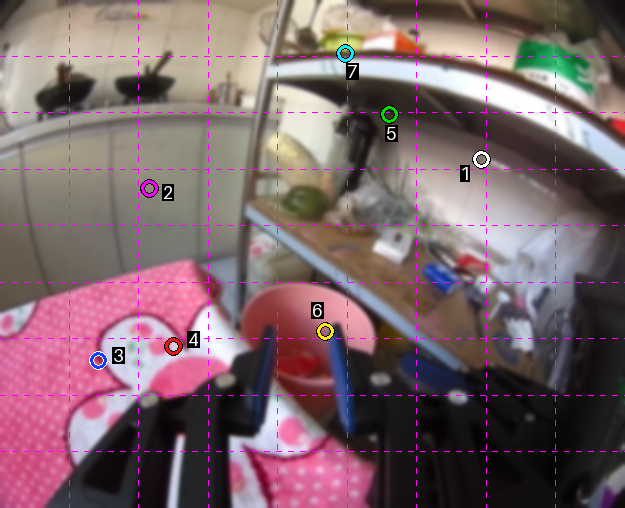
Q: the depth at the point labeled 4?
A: ~27.2 cm.
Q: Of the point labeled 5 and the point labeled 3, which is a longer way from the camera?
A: The point labeled 5.
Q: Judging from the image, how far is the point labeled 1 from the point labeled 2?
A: ~115.2 cm.
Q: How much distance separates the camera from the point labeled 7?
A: ~36.4 cm.
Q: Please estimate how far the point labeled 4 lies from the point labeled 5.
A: ~84.7 cm.
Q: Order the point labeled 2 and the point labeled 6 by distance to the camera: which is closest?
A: The point labeled 6.
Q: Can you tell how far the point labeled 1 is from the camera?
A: ~55.5 cm.
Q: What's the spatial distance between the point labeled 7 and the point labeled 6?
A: ~56.0 cm.
